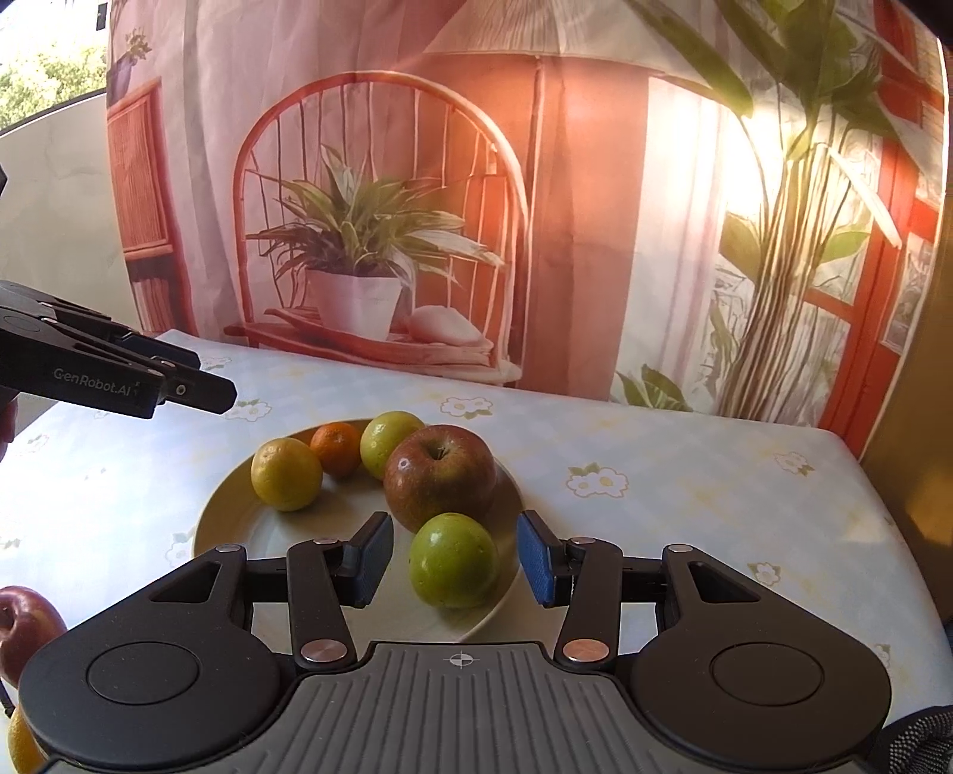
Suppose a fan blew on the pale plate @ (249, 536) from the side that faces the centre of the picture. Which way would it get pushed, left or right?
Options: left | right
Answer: left
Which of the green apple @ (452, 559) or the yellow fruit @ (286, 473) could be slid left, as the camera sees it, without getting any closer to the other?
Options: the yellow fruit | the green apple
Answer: the yellow fruit
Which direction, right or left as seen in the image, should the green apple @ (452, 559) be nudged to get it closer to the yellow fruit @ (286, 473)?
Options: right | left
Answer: left
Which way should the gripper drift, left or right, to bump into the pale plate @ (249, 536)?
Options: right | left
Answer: left
